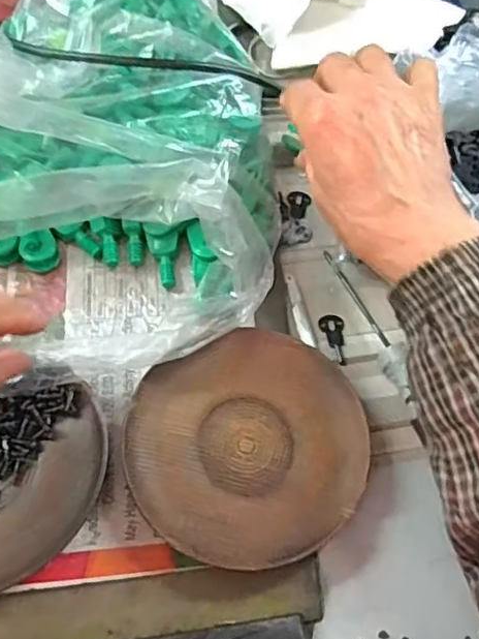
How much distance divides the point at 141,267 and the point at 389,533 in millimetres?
194

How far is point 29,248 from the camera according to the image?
1.120ft

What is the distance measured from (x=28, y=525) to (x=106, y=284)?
134 millimetres

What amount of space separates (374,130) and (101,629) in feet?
0.833

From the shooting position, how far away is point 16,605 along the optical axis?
27.6 cm

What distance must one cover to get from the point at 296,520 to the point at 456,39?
31.1cm

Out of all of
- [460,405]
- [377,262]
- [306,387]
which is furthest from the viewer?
[306,387]

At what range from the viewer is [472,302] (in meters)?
0.257

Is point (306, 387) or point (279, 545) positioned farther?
point (306, 387)

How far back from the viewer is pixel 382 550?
0.967ft

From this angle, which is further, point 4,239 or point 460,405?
point 4,239

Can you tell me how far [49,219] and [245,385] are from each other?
0.139 m

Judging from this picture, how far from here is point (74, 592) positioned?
0.279 meters

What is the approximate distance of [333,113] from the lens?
0.948ft

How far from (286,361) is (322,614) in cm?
12.2

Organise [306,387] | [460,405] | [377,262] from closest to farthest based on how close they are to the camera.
1. [460,405]
2. [377,262]
3. [306,387]

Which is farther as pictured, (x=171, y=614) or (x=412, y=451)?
(x=412, y=451)

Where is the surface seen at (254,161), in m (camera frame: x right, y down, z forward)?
(0.009, -0.095, 0.377)

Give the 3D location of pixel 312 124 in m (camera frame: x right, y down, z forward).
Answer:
(0.035, -0.092, 0.296)

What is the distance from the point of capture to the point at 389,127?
0.290m

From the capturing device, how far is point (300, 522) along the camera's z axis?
0.937ft

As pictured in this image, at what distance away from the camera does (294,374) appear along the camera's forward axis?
32.3 centimetres

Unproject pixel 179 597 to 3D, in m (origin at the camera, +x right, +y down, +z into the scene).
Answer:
(-0.027, 0.126, 0.282)
